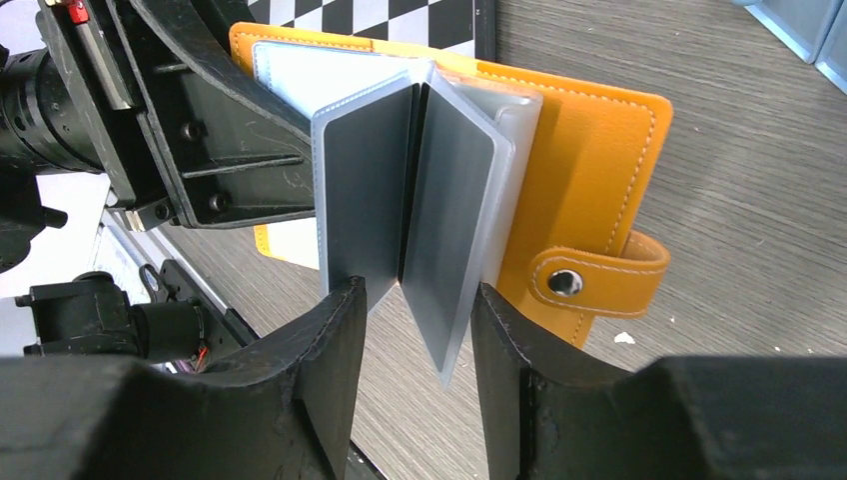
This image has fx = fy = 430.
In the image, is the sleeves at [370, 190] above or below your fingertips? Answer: Above.
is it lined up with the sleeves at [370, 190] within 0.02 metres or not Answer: No.
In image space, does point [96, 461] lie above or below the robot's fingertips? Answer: Below.
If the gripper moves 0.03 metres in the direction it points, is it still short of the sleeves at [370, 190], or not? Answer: No.
